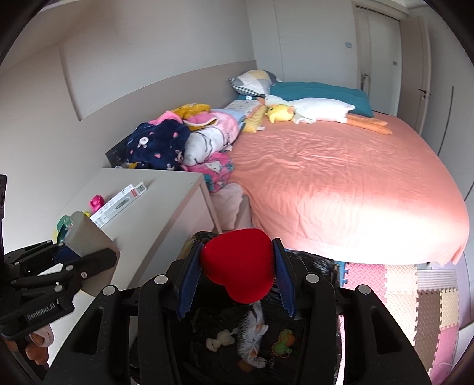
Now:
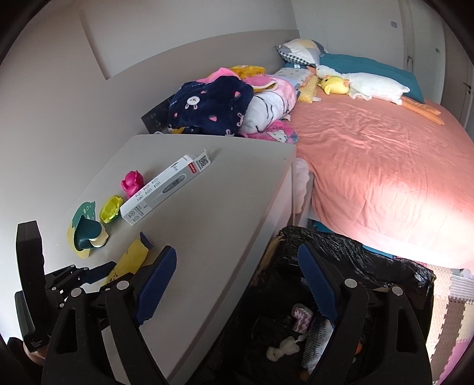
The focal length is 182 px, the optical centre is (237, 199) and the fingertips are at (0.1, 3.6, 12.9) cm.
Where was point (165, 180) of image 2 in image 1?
[116, 201]
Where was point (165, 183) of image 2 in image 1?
[116, 203]
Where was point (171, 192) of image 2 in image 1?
[121, 209]
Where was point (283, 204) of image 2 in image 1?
[195, 216]
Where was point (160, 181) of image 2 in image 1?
[113, 201]
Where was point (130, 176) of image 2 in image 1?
[95, 198]
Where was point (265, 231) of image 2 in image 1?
[178, 235]
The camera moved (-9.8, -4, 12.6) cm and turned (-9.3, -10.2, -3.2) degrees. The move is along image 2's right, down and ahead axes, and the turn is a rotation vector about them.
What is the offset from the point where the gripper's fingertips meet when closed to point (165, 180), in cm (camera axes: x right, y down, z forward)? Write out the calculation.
Same point in image 1: (116, 201)
Lens distortion: significant, but it mostly cancels in the depth
With the camera's turn undone = (116, 201) rotated by (9.3, 10.2, 3.2) degrees = (158, 167)
Disparity in y = 167 - 180 = -13 px
Pixels from centre = 167 - 199 = -32 px
Depth = (focal length × move down - pixels from centre × move ahead) / disparity = (182 × (-4) - (-32) × 12.6) / (-13) = (-728 - (-403.2)) / (-13) = -324.8 / (-13) = 25.0 cm
Right of the camera ≈ -10.5 cm
Down from the camera ≈ -2.7 cm
From the fingertips = (right, down, depth) - fingertips = (-10.5, -2.7, 25.0) - (0.1, 3.6, 12.9) = (-10.6, -6.3, 12.1) cm
Between the fingers? no
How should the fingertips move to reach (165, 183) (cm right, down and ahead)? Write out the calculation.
Same point in image 1: (116, 203)
Lens distortion: significant, but it mostly cancels in the depth
With the camera's turn undone = (116, 203) rotated by (9.3, 10.2, 3.2) degrees = (158, 169)
Disparity in y = 169 - 183 = -14 px
Pixels from centre = 169 - 199 = -30 px
Depth = (focal length × move down - pixels from centre × move ahead) / disparity = (182 × (-4) - (-30) × 12.6) / (-14) = (-728 - (-378)) / (-14) = -350 / (-14) = 25.0 cm
Right of the camera ≈ -10.5 cm
Down from the camera ≈ -2.3 cm
From the fingertips = (right, down, depth) - fingertips = (-10.5, -2.3, 25.0) - (0.1, 3.6, 12.9) = (-10.6, -5.9, 12.1) cm
Between the fingers? no
